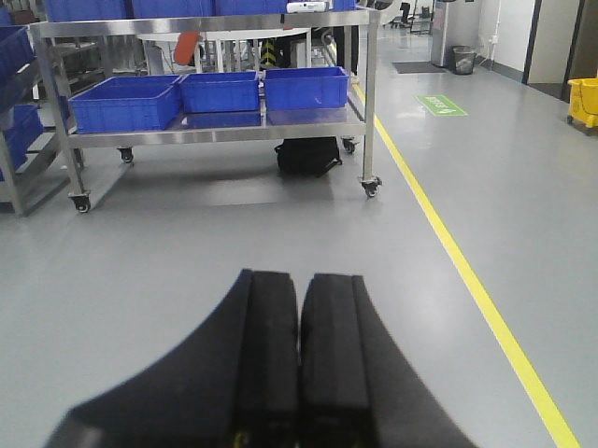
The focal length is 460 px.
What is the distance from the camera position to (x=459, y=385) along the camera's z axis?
123.7 centimetres

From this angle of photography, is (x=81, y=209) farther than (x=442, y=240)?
Yes

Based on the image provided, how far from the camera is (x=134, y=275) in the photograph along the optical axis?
69.01 inches

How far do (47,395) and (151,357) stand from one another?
0.925ft

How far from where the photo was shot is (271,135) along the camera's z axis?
6.993ft

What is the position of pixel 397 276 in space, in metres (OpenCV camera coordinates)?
(0.391, 0.272, 1.681)

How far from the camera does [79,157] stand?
9.191 feet

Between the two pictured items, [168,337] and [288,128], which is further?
[288,128]

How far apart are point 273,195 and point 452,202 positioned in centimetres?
88.1

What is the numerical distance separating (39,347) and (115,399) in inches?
62.60

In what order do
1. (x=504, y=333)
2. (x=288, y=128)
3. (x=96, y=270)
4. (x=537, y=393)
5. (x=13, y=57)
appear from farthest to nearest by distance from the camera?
1. (x=13, y=57)
2. (x=288, y=128)
3. (x=96, y=270)
4. (x=504, y=333)
5. (x=537, y=393)

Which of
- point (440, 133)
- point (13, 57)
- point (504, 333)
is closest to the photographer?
point (504, 333)

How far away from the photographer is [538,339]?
1.384 m

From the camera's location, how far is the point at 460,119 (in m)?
3.460

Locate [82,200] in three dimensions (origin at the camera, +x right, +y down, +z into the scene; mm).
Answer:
(-1002, -11, 2226)

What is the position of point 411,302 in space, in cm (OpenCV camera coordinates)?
(40.7, 33.8, 155.0)

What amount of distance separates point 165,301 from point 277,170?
1.250 metres

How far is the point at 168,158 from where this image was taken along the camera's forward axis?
2.962 meters

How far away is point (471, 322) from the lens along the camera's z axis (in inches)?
57.25

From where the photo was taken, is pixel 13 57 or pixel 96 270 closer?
pixel 96 270

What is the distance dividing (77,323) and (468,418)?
1.205m

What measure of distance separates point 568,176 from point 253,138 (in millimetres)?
1671

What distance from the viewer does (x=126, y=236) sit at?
205.6 cm
